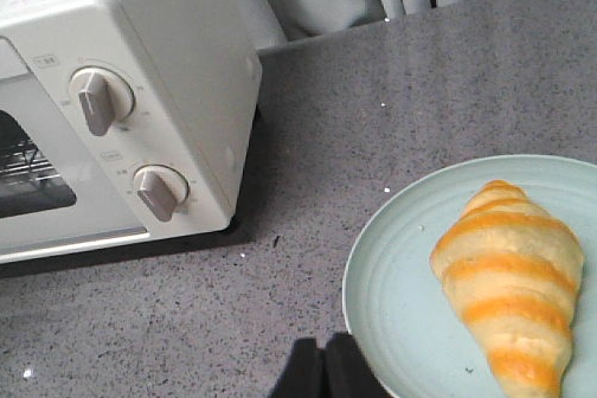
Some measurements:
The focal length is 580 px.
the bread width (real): 7.9 cm
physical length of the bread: 11.4 cm
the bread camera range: 30.9 cm
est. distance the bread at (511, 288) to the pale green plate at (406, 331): 7.3 cm
